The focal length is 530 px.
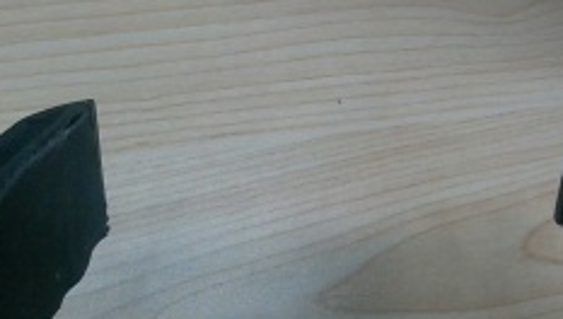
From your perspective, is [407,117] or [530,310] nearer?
[530,310]

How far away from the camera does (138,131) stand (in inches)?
6.30

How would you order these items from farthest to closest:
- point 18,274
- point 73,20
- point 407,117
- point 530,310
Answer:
point 73,20 > point 407,117 > point 530,310 > point 18,274

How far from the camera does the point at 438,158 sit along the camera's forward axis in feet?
0.520

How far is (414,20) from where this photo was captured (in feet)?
0.655

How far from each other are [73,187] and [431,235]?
0.095 metres

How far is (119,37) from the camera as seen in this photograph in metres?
0.186

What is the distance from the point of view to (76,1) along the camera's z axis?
19.8 cm

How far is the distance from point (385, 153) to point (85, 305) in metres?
0.091

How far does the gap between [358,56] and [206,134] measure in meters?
0.063

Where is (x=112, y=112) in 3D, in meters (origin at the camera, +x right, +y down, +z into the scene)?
(-0.053, -0.015, 0.164)

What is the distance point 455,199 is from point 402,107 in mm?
37

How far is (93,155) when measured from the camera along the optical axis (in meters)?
0.089

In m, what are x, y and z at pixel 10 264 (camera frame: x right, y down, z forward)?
(-0.035, 0.013, 0.069)

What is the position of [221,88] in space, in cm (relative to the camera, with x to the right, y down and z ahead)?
(-2.0, -2.4, 17.3)

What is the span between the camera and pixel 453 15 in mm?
203

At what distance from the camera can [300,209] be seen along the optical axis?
0.479ft

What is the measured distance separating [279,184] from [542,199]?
0.076 m

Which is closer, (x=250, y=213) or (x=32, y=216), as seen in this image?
(x=32, y=216)

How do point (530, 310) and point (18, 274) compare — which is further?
point (530, 310)

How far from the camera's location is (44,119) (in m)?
0.083

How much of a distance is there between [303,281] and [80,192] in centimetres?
6.6

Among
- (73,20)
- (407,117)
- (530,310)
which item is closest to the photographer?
(530,310)
